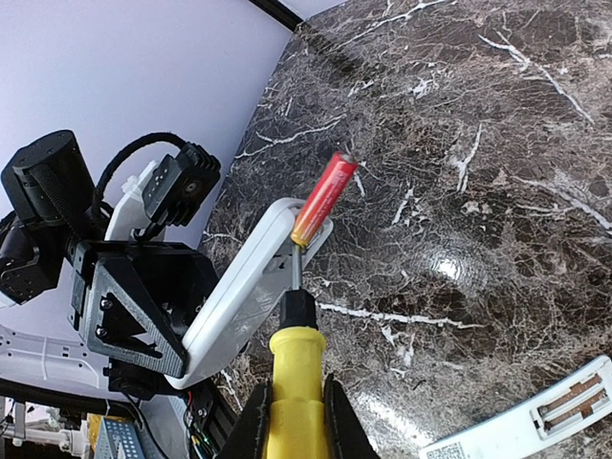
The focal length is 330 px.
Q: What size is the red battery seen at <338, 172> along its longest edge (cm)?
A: approximately 4.4 centimetres
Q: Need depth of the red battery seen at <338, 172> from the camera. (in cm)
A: approximately 12.2 centimetres
